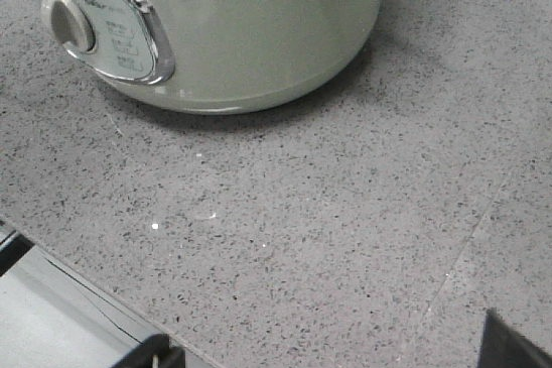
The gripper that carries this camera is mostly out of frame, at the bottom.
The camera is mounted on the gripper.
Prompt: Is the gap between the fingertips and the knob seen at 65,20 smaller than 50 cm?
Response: Yep

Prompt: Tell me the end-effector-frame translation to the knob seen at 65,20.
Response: 15.5 cm left / 8.3 cm up / 22.4 cm forward

